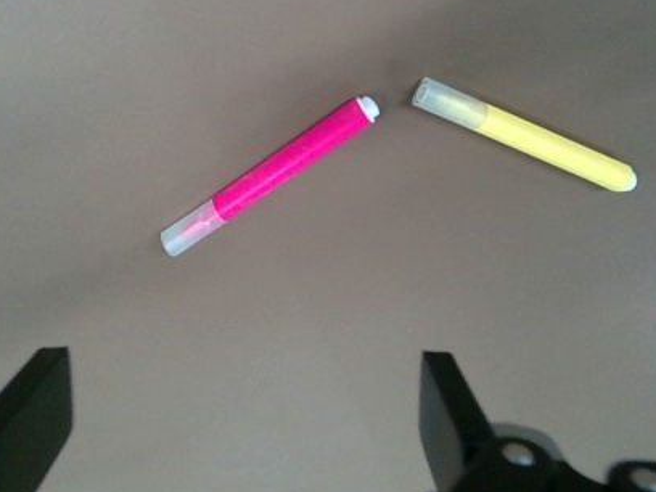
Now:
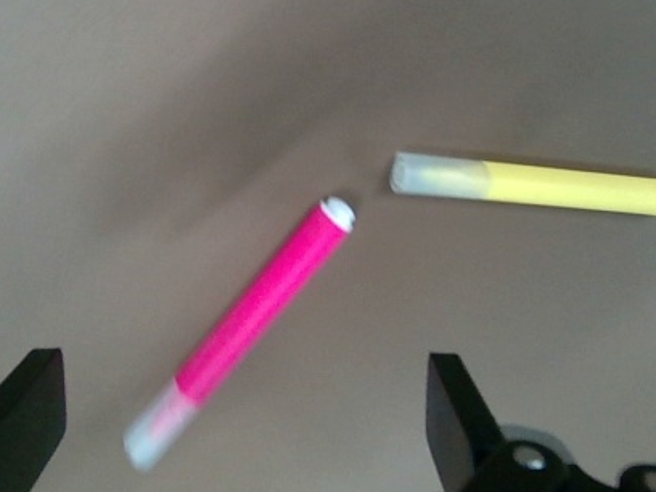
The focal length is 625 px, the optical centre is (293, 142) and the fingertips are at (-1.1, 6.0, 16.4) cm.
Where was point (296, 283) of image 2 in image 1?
[323, 150]
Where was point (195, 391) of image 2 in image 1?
[225, 210]
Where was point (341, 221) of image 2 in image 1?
[369, 113]
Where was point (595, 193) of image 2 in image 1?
[563, 153]
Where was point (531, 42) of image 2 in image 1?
[548, 22]
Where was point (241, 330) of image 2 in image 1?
[272, 174]
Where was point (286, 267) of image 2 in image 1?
[319, 136]
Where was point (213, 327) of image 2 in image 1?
[250, 169]
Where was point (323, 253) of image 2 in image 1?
[349, 134]
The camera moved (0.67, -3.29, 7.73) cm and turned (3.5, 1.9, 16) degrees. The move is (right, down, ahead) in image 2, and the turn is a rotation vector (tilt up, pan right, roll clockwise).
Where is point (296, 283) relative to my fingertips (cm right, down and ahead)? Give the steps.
Same point in image 1: (323, 150)
Lens distortion: small
With the camera's turn undone = (323, 150) rotated by (-3.5, -1.9, -16) degrees = (309, 182)
Disparity in y = 182 - 283 = -101 px
Pixels from centre = 182 - 142 = 40 px
Depth = (focal length * move down - pixels from centre * move ahead) / disparity = (625 * (-3.29) - 40 * 7.73) / (-101) = (-2056.25 - 309.2) / (-101) = -2365.45 / (-101) = 23.4 cm
Right of the camera = (x - centre x) * depth / focal length = (296 - 293) * 23.4 / 625 = 0.1 cm
Down from the camera = (y - centre y) * depth / focal length = (283 - 142) * 23.4 / 625 = 5.3 cm
Offset = (right, down, depth) - fingertips = (0.1, 5.3, 23.4) - (-1.1, 6.0, 16.4) = (1.2, -0.7, 7.0) cm
Is that point where the fingertips would close? no
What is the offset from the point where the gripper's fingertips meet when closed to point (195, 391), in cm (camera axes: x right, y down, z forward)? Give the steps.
Same point in image 1: (225, 210)
Lens distortion: small
With the camera's turn undone = (225, 210) rotated by (-3.5, -1.9, -16) degrees = (231, 268)
Disparity in y = 268 - 391 = -123 px
Pixels from centre = 268 - 142 = 126 px
Depth = (focal length * move down - pixels from centre * move ahead) / disparity = (625 * (-3.29) - 126 * 7.73) / (-123) = (-2056.25 - 973.98) / (-123) = -3030.23 / (-123) = 24.6 cm
Right of the camera = (x - centre x) * depth / focal length = (195 - 293) * 24.6 / 625 = -3.9 cm
Down from the camera = (y - centre y) * depth / focal length = (391 - 142) * 24.6 / 625 = 9.8 cm
Offset = (right, down, depth) - fingertips = (-3.9, 9.8, 24.6) - (-1.1, 6.0, 16.4) = (-2.8, 3.8, 8.2) cm
Is that point where the fingertips would close? no
